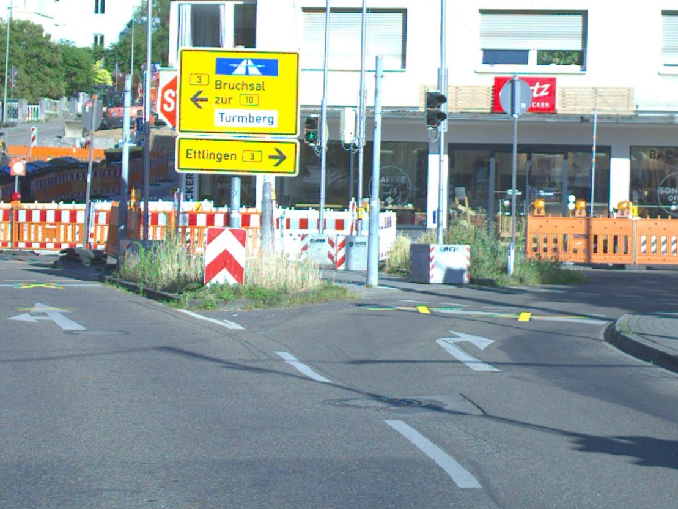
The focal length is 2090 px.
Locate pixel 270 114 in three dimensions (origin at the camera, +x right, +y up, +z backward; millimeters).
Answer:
(-948, 1929, -29102)

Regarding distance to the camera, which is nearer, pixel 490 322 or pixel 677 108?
pixel 490 322

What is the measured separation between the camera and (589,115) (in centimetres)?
4707

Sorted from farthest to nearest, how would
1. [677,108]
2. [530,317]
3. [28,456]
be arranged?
[677,108] → [530,317] → [28,456]

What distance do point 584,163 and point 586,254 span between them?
666 centimetres

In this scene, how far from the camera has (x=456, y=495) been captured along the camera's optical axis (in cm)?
1063

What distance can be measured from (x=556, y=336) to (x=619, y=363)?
3.16 meters

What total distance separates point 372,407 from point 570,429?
181cm

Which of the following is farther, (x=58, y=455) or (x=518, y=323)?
(x=518, y=323)

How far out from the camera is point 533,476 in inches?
447

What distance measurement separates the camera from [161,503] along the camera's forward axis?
33.3 ft

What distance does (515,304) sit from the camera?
92.3ft

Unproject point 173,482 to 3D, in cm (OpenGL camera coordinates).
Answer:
(-85, -116, -1080)

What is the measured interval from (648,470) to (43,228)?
116 feet

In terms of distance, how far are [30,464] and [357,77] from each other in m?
38.3

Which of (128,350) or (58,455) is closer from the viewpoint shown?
(58,455)

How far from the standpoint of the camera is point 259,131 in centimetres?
2907

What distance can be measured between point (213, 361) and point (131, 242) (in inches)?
749

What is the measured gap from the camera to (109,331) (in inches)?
869

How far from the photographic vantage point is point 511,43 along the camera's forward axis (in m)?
48.9

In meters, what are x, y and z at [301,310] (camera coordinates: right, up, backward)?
(-0.48, -0.70, -26.28)

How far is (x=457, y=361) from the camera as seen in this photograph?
1912 centimetres

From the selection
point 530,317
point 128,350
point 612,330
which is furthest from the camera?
point 530,317
